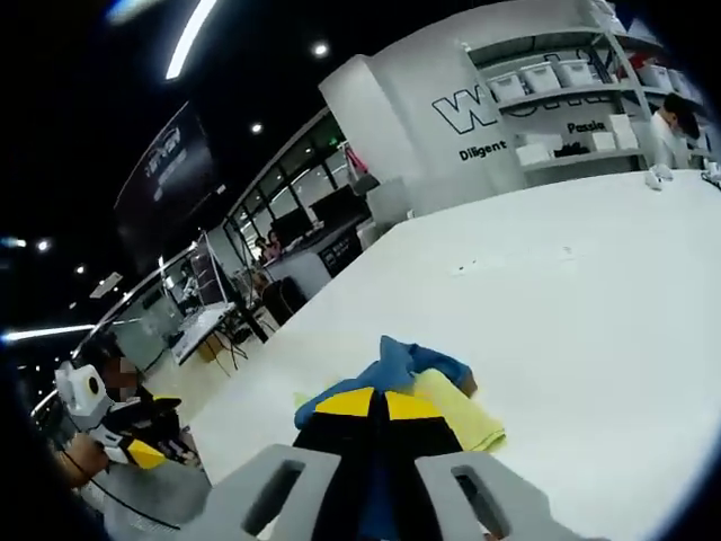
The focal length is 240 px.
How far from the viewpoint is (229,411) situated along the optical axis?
1.211 ft

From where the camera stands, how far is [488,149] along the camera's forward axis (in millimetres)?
1996

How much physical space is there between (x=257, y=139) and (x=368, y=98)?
2.53m

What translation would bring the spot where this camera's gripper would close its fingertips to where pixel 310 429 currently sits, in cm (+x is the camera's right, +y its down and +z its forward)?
(-3.4, -0.4, -5.9)

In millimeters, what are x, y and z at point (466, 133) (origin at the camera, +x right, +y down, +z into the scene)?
(977, -1573, 2011)

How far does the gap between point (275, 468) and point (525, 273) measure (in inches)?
16.65

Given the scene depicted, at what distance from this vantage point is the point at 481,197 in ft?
3.26

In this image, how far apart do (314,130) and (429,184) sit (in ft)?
10.72

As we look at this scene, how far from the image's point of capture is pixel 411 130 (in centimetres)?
219.0

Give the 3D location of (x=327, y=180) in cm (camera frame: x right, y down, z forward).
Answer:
(-80.3, -173.3, 373.5)

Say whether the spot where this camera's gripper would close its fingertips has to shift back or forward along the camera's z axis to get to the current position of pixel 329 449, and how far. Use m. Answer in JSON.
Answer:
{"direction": "back", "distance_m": 0.069}

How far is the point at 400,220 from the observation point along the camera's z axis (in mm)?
2341

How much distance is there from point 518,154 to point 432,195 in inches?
42.74

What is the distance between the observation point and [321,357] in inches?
16.54

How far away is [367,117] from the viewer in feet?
7.07

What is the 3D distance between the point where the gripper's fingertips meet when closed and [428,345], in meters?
0.21

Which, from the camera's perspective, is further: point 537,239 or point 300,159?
point 300,159

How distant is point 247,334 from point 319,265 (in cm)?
224.7

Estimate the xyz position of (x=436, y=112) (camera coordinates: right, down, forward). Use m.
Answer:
(0.668, -1.833, 2.011)

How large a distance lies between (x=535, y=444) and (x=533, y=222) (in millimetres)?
535

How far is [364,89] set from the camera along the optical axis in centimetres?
196.5

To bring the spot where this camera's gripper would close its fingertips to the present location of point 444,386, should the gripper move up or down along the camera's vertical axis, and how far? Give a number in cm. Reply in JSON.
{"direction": "down", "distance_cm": 5.3}

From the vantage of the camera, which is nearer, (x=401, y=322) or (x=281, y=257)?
(x=401, y=322)

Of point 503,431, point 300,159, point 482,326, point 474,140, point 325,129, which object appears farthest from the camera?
point 300,159

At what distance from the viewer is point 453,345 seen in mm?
300

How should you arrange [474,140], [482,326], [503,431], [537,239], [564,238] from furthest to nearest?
[474,140] > [537,239] > [564,238] > [482,326] > [503,431]
